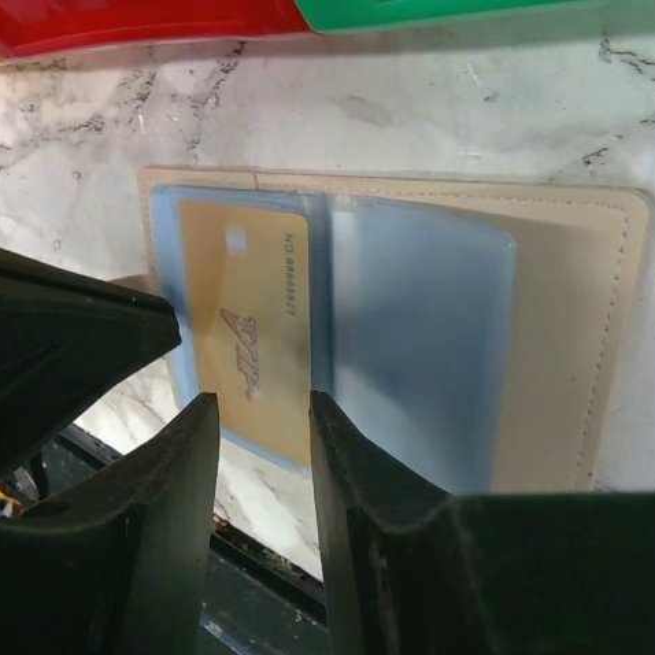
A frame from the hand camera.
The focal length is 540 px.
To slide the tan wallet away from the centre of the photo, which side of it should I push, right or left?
left
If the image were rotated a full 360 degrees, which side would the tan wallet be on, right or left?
right
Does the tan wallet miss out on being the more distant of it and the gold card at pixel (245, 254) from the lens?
yes
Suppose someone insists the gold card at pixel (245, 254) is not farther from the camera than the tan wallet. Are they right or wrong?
wrong
